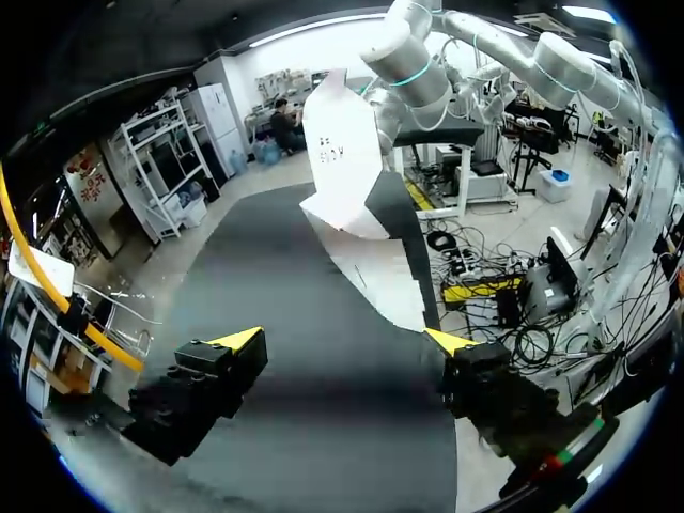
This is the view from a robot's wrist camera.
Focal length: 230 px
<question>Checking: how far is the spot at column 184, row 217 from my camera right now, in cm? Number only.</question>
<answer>251.8</answer>
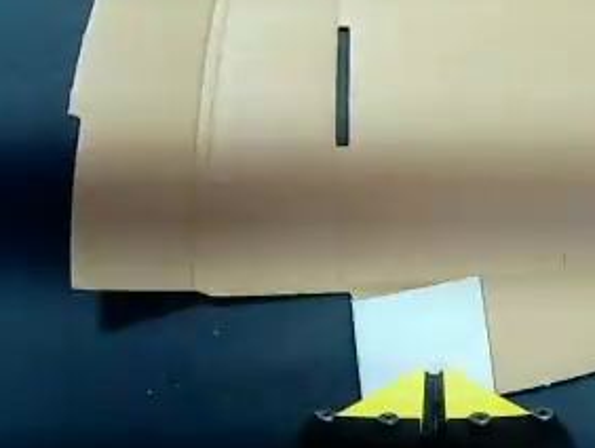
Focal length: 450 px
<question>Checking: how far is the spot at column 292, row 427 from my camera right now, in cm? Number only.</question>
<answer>13.0</answer>
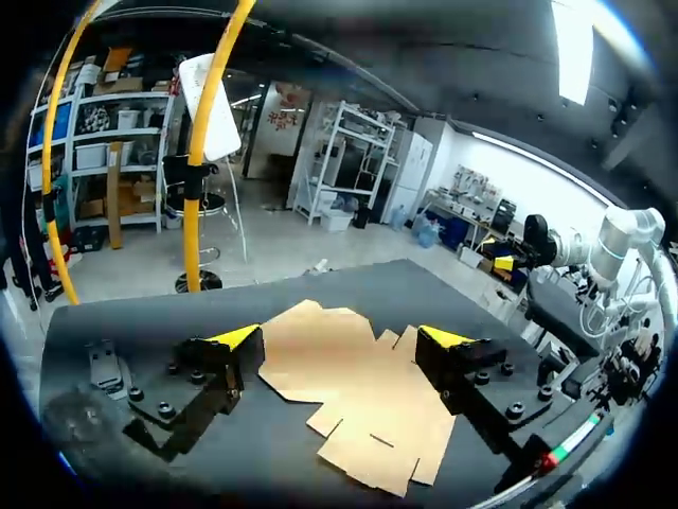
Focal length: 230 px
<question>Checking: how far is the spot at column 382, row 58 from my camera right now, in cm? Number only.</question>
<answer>251.0</answer>
